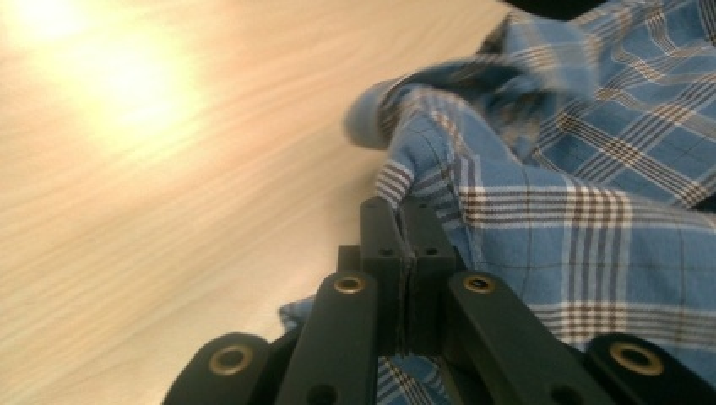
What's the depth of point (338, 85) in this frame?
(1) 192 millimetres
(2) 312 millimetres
2
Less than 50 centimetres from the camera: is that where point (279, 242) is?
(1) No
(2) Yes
2
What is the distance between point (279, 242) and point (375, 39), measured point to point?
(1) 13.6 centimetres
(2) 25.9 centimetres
2
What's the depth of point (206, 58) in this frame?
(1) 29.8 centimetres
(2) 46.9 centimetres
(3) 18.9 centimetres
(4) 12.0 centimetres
1
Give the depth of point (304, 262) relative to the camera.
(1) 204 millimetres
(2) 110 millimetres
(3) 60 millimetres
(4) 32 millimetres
1
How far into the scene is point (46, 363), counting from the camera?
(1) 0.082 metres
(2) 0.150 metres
2
